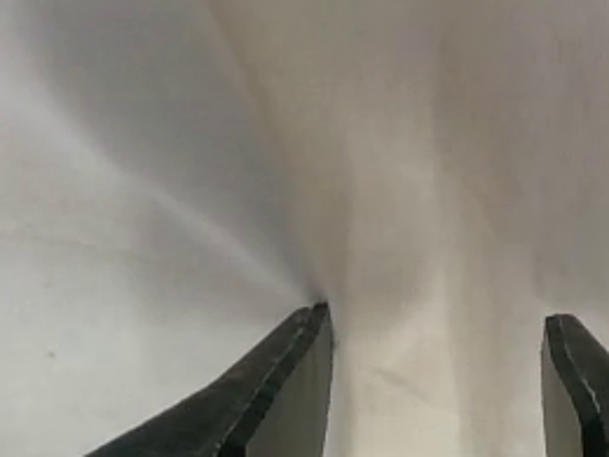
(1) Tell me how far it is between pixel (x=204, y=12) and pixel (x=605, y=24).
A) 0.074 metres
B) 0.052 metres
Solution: A) 0.074 metres
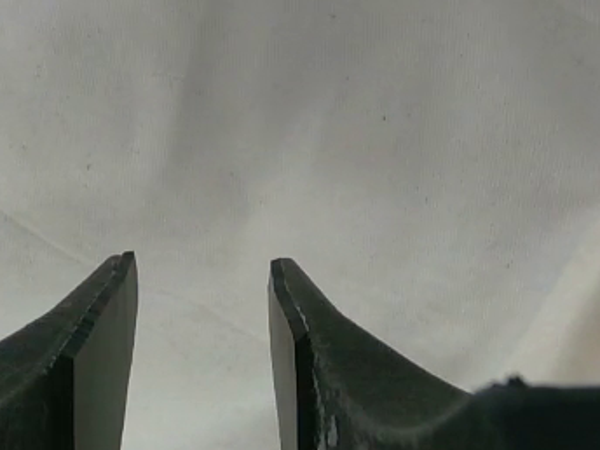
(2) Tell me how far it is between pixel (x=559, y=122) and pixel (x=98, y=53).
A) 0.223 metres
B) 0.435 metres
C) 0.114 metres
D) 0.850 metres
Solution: C) 0.114 metres
